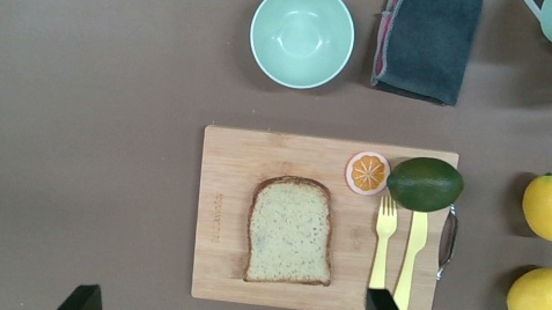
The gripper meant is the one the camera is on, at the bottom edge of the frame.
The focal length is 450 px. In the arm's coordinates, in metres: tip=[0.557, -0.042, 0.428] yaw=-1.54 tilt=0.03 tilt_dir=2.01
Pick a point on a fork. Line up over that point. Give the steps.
Fork: at (387, 221)
Where the gripper would land: (264, 141)
Gap right in the image ~ 0.157 m
Gap up in the image ~ -0.105 m
Image right, in the arm's axes = (cos(yaw), sin(yaw)) = (cos(-1.54), sin(-1.54)) = (0.031, -1.000)
Image up, in the arm's axes = (-sin(yaw), cos(yaw)) = (1.000, 0.031)
Move = gap right * image right + gap up * image up = 0.157 * (0.031, -1.000) + (-0.105) * (1.000, 0.031) = (-0.100, -0.160) m
Goal = tip + move = (0.557, -0.042) + (-0.100, -0.160) = (0.457, -0.202) m
Distance to move = sqrt((-0.100)**2 + (-0.160)**2) = 0.189 m
Lined up to begin with (within 0.02 m)? 0.189 >= 0.02, so no
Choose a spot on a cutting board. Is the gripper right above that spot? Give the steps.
Cutting board: at (243, 157)
Where the gripper would land: (264, 141)
Gap right in the image ~ -0.028 m
Gap up in the image ~ -0.021 m
Image right, in the arm's axes = (cos(yaw), sin(yaw)) = (cos(-1.54), sin(-1.54)) = (0.031, -1.000)
Image up, in the arm's axes = (-sin(yaw), cos(yaw)) = (1.000, 0.031)
Move = gap right * image right + gap up * image up = -0.028 * (0.031, -1.000) + (-0.021) * (1.000, 0.031) = (-0.022, 0.027) m
Goal = tip + move = (0.557, -0.042) + (-0.022, 0.027) = (0.535, -0.015) m
Distance to move = sqrt((-0.022)**2 + 0.027**2) = 0.035 m
Lined up (within 0.02 m)? 0.035 >= 0.02, so no
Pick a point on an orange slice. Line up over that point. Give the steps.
Orange slice: at (366, 174)
Where the gripper would land: (264, 141)
Gap right in the image ~ 0.130 m
Gap up in the image ~ -0.043 m
Image right, in the arm's axes = (cos(yaw), sin(yaw)) = (cos(-1.54), sin(-1.54)) = (0.031, -1.000)
Image up, in the arm's axes = (-sin(yaw), cos(yaw)) = (1.000, 0.031)
Move = gap right * image right + gap up * image up = 0.130 * (0.031, -1.000) + (-0.043) * (1.000, 0.031) = (-0.039, -0.131) m
Goal = tip + move = (0.557, -0.042) + (-0.039, -0.131) = (0.518, -0.173) m
Distance to move = sqrt((-0.039)**2 + (-0.131)**2) = 0.137 m
Lined up to begin with (within 0.02 m)? 0.137 >= 0.02, so no
